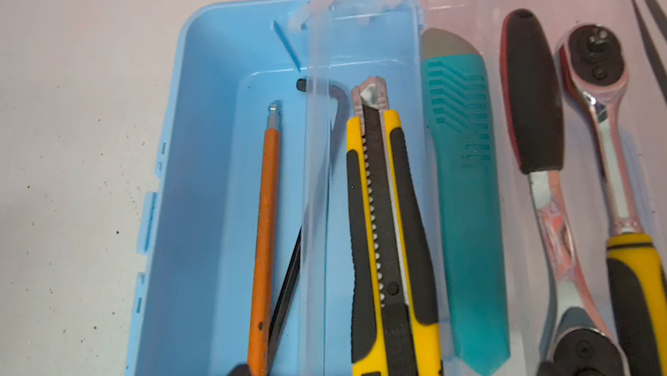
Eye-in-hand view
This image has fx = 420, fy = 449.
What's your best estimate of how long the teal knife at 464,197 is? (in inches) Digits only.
6.1
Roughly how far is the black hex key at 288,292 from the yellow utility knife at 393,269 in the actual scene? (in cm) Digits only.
11.4
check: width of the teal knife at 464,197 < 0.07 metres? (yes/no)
yes
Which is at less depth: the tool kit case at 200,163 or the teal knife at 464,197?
teal knife
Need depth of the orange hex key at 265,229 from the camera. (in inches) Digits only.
11.1
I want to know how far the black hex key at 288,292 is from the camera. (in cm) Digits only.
27.2
